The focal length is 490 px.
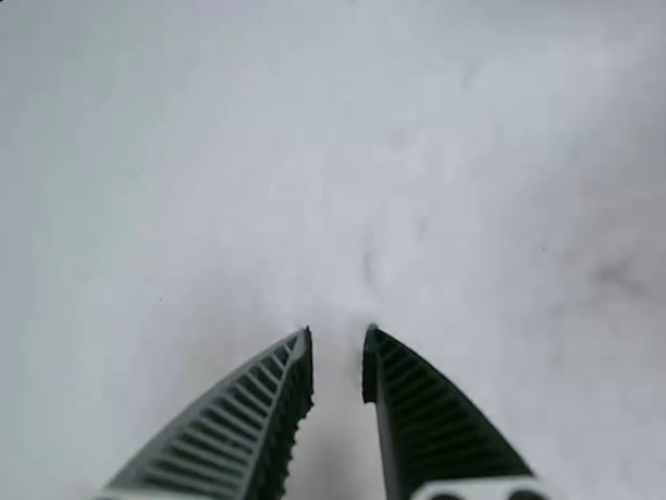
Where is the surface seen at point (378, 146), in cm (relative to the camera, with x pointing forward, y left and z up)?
(19.4, -1.8, 4.1)

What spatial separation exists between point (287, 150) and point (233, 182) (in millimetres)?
28

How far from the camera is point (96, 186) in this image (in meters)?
0.250

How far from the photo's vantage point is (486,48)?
0.627ft

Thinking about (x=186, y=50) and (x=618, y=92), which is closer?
(x=618, y=92)

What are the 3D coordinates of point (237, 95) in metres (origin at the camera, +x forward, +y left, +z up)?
(0.239, 0.046, 0.075)

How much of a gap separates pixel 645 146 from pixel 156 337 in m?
0.185

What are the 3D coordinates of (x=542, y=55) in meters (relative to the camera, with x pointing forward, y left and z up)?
(0.180, -0.076, 0.071)

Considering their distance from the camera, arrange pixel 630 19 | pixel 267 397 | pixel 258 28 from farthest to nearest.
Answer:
1. pixel 258 28
2. pixel 630 19
3. pixel 267 397

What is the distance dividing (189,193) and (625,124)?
0.172 m

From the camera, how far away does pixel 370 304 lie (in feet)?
0.551

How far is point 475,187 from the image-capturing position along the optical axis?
0.170 metres

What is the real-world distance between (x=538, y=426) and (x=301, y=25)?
0.203m

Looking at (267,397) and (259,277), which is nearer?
(267,397)

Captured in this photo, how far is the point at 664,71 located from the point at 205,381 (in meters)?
0.188

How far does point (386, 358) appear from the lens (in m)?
0.117

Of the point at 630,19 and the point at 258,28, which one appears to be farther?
the point at 258,28

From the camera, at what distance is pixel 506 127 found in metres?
0.174

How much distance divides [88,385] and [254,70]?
0.160 meters

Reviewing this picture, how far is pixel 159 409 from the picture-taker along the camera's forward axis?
182mm

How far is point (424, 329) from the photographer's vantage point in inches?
6.19

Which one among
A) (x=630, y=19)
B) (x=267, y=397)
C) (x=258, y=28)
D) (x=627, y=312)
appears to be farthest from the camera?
(x=258, y=28)

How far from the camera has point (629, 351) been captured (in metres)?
0.133
